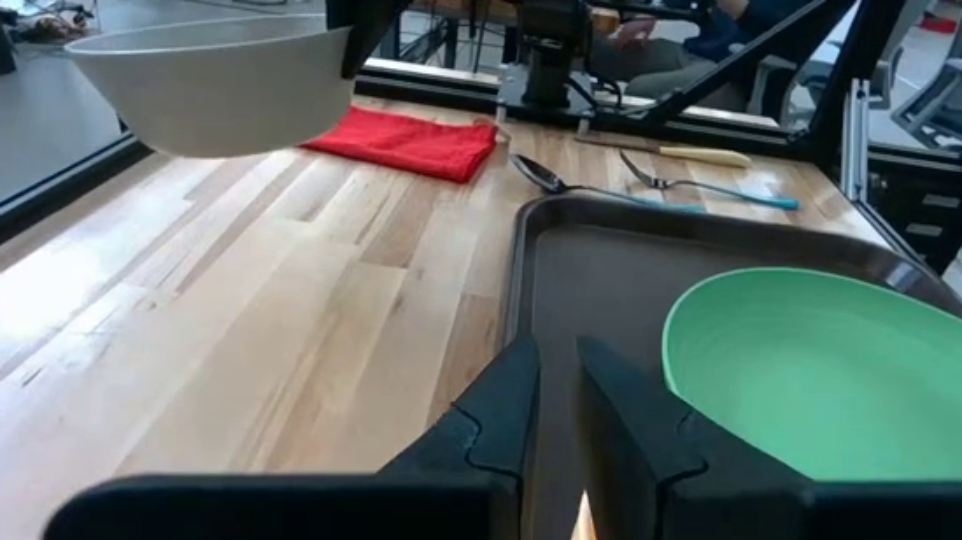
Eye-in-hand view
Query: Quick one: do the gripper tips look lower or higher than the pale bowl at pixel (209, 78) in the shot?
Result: Lower
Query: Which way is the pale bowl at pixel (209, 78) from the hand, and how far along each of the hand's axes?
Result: Left by 16.5 cm, up by 4.9 cm, forward by 20.7 cm
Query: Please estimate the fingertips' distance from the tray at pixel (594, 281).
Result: Around 34.6 cm
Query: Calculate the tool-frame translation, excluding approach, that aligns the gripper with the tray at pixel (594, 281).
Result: Right by 5.5 cm, down by 10.8 cm
